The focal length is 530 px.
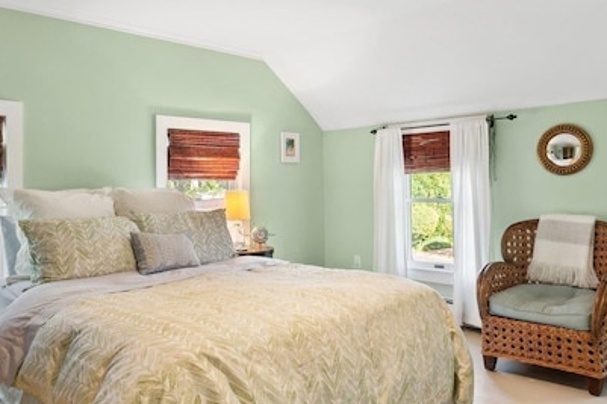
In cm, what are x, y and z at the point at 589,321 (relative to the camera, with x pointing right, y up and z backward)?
(177, -74, -334)

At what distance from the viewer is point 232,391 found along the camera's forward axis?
5.72 feet

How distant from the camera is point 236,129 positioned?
4878mm

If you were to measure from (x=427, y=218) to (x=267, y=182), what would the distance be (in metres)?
1.63

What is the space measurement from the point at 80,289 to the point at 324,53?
123 inches

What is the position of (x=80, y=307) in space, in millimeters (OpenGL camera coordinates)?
(-944, -448, -2196)

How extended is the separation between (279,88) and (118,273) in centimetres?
294

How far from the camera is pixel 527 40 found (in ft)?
12.5

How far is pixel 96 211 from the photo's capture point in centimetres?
329

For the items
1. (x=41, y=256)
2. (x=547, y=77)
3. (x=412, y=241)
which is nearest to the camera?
(x=41, y=256)

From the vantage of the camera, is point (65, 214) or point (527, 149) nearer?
point (65, 214)

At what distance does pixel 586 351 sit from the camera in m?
3.31

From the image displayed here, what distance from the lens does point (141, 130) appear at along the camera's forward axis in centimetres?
417

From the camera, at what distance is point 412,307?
102 inches

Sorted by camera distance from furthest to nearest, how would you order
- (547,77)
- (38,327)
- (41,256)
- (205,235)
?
(547,77), (205,235), (41,256), (38,327)

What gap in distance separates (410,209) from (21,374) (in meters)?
3.93

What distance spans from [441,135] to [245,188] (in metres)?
1.90

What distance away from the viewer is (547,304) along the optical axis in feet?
11.7

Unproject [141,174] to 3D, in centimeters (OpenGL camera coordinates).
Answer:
(-130, 22, -416)

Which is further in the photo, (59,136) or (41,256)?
(59,136)

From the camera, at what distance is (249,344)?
6.18 feet

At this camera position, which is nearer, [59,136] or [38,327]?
[38,327]

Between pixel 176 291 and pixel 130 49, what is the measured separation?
2.43 meters
